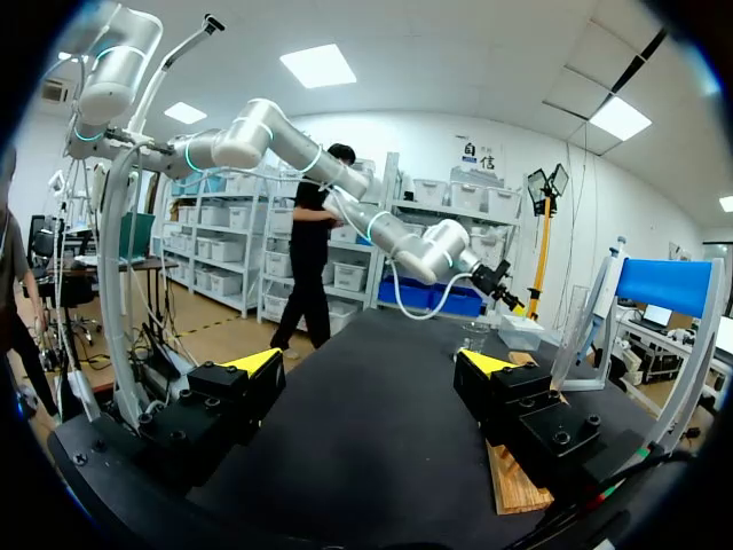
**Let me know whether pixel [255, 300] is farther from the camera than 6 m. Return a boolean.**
false

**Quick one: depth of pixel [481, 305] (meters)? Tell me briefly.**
Maybe 1.91 m.

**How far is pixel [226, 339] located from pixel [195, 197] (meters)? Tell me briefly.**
2.46 m or so.

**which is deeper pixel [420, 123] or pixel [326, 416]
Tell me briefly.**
My answer is pixel [420, 123].

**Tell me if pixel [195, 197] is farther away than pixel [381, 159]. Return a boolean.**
true

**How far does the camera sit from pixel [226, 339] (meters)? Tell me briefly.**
Its depth is about 1.78 m.

